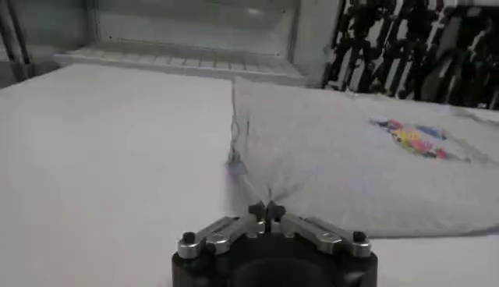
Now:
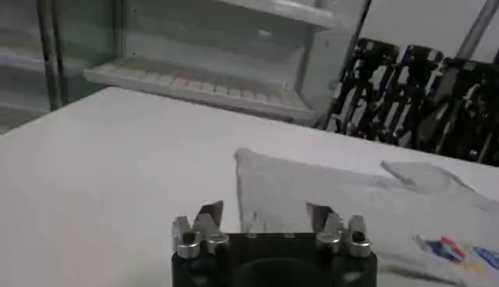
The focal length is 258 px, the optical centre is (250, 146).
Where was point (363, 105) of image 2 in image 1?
[361, 65]
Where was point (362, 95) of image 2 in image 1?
[360, 55]
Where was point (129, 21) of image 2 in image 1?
[99, 0]
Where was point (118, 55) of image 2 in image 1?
[93, 40]
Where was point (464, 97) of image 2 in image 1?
[469, 48]
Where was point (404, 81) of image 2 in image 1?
[403, 37]
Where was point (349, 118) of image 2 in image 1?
[347, 82]
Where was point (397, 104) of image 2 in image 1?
[397, 62]
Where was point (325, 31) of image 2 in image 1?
out of view
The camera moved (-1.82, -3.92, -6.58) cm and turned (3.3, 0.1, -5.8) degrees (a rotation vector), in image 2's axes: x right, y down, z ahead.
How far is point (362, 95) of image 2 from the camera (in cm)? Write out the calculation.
In image 1: (360, 55)
Lens distortion: small
Without the rotation = (360, 55) rotated by (-3.3, -0.1, 5.8) degrees = (365, 83)
Disparity in y = 83 - 95 = -12 px
Pixels from centre = 83 - 146 = -63 px
Depth = (focal length * move down - pixels from centre * move ahead) / disparity = (258 * (-3.92) - (-63) * (-6.58)) / (-12) = (-1011.36 - 414.54) / (-12) = -1425.9 / (-12) = 118.8 cm
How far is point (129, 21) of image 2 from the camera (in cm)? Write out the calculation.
In image 1: (99, 0)
Lens distortion: small
Without the rotation = (99, 0) rotated by (-3.3, -0.1, 5.8) degrees = (117, 5)
Disparity in y = 5 - 21 = -16 px
Pixels from centre = 5 - 146 = -141 px
Depth = (focal length * move down - pixels from centre * move ahead) / disparity = (258 * (-3.92) - (-141) * (-6.58)) / (-16) = (-1011.36 - 927.78) / (-16) = -1939.14 / (-16) = 121.2 cm
